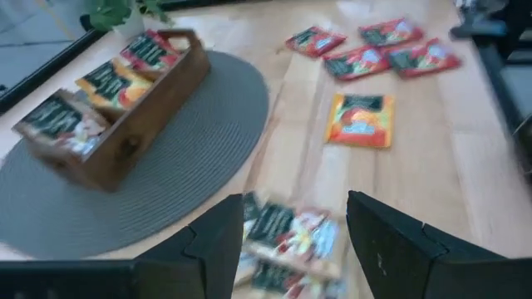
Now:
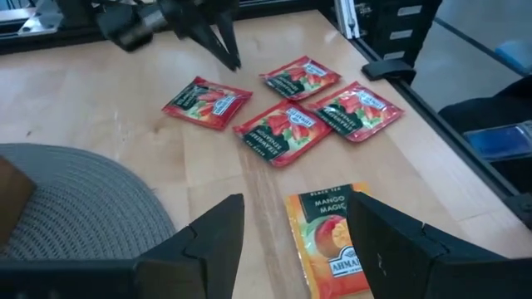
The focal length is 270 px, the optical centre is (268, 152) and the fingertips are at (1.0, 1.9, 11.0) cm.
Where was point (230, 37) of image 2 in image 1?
out of view
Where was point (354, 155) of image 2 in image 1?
[399, 84]
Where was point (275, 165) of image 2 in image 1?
[338, 80]
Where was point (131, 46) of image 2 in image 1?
out of view
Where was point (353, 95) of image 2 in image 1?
[425, 47]
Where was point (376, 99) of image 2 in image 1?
[443, 51]
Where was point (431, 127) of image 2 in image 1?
[481, 77]
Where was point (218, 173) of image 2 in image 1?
[303, 78]
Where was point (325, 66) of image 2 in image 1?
[418, 25]
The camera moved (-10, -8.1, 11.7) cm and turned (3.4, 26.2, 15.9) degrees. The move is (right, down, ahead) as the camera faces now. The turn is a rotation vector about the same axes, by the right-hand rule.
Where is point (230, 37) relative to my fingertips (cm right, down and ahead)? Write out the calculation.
Same point in image 1: out of view, so can't triangulate
Depth ≈ 26.1 cm
Right of the camera = (x - centre x) * depth / focal length = (230 - 268) * 26.1 / 270 = -3.7 cm
Down from the camera = (y - centre y) * depth / focal length = (37 - 152) * 26.1 / 270 = -11.1 cm
From the fingertips = (right, down, depth) - fingertips = (-3.7, -11.1, 26.1) - (1.0, 1.9, 11.0) = (-4.7, -13.0, 15.1) cm
Is that point where the fingertips would close? no
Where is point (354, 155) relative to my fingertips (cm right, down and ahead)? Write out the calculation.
Same point in image 1: (399, 84)
Lens distortion: small
With the camera's turn undone = (399, 84) rotated by (-3.4, -26.2, -15.9) degrees = (249, 92)
Disparity in x = 249 - 354 = -105 px
Pixels from centre = 249 - 268 = -19 px
Depth = (focal length * move right - pixels from centre * move ahead) / disparity = (270 * (-10) - (-19) * 11.7) / (-105) = (-2700 - (-222.3)) / (-105) = -2477.7 / (-105) = 23.6 cm
Right of the camera = (x - centre x) * depth / focal length = (354 - 268) * 23.6 / 270 = 7.5 cm
Down from the camera = (y - centre y) * depth / focal length = (155 - 152) * 23.6 / 270 = 0.3 cm
From the fingertips = (right, down, depth) - fingertips = (7.5, 0.3, 23.6) - (1.0, 1.9, 11.0) = (6.5, -1.6, 12.6) cm
Is that point where the fingertips would close? no
